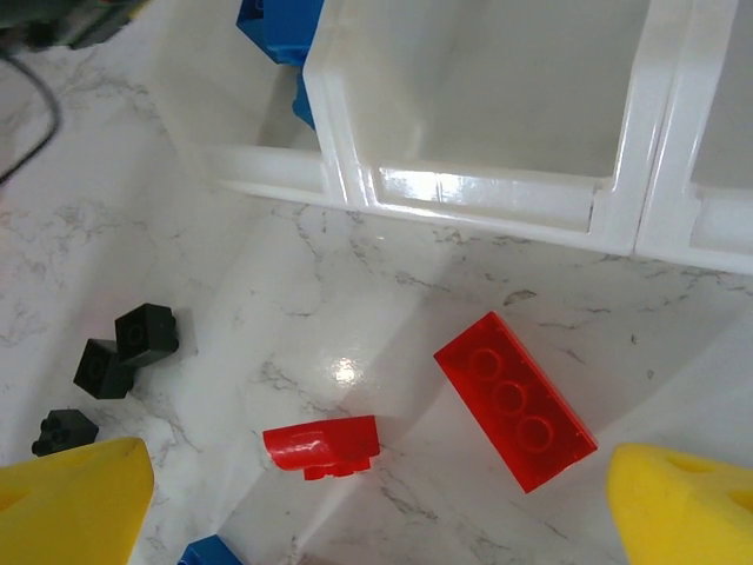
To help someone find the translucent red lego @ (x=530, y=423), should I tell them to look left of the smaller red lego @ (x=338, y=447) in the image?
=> no
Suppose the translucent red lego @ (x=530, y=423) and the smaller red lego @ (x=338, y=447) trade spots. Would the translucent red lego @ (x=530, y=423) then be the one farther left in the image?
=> yes
